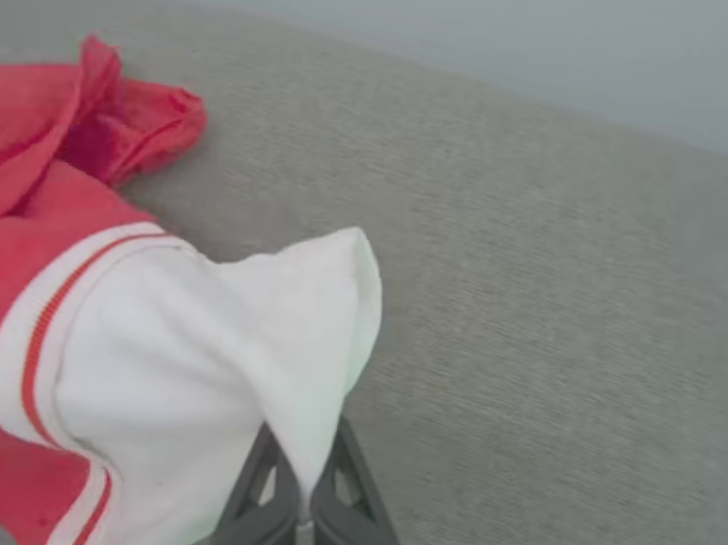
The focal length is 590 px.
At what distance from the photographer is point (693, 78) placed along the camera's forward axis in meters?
0.45

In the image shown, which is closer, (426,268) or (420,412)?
(420,412)

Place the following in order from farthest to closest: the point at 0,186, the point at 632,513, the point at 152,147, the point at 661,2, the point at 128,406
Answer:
the point at 661,2
the point at 152,147
the point at 632,513
the point at 0,186
the point at 128,406

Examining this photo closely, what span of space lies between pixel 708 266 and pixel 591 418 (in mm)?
103

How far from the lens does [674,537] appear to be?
0.22 m

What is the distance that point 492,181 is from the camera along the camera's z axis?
29.4 centimetres

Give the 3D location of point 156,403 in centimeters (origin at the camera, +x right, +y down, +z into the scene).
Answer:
(-4.2, 2.7, 11.7)

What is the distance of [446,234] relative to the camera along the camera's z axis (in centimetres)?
27.1

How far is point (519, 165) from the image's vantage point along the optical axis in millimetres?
303

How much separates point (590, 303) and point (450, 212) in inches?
2.81

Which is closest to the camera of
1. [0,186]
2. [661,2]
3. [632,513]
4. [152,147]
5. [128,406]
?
[128,406]

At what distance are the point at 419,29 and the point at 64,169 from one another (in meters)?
0.34

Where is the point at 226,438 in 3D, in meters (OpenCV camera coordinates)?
(-0.028, 0.034, 0.117)

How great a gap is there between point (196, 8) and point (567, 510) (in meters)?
0.31

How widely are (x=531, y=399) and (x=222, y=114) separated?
0.627ft

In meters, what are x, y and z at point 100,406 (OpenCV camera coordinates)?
(-0.056, 0.029, 0.120)

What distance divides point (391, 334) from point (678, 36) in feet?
1.07

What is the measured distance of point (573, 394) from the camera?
0.796 ft

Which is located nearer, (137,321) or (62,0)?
(137,321)

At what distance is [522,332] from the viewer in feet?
0.83

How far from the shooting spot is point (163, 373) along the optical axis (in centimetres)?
11.6

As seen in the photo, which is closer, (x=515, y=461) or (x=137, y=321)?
(x=137, y=321)

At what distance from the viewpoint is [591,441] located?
234mm
